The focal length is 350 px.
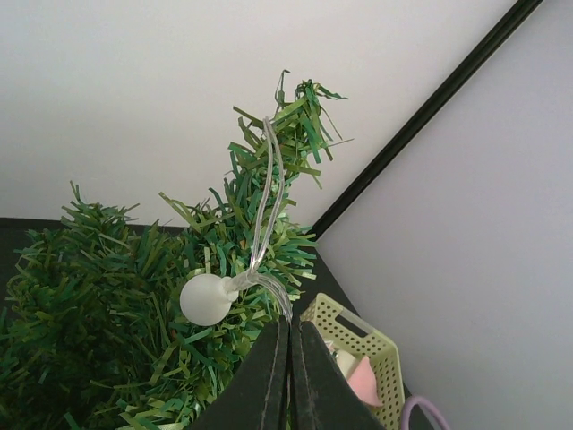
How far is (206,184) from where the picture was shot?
0.681 meters

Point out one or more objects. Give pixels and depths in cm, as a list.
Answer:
- white bulb (206, 297): 11.1 cm

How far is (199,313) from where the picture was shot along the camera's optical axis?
0.112m

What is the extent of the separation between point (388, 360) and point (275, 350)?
28.23 inches

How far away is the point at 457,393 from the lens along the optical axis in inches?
30.05

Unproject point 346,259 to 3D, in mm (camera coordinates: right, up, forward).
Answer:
(166, -118, 981)

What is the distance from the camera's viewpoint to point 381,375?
690 mm

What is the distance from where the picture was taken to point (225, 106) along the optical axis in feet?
1.837

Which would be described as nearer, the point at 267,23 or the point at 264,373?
the point at 264,373

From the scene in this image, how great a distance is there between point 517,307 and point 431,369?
0.237m

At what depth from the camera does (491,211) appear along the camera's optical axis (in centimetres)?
75.0

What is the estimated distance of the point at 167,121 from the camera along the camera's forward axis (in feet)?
1.739

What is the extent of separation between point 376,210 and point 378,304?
0.798ft

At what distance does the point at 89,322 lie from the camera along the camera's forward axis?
0.586 feet

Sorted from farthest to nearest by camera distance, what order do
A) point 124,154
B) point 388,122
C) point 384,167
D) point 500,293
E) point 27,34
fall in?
point 384,167, point 388,122, point 500,293, point 124,154, point 27,34

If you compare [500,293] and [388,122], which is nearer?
[500,293]

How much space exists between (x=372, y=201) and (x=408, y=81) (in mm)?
317

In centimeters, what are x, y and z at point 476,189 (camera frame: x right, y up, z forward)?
(42.0, 6.1, 77.3)
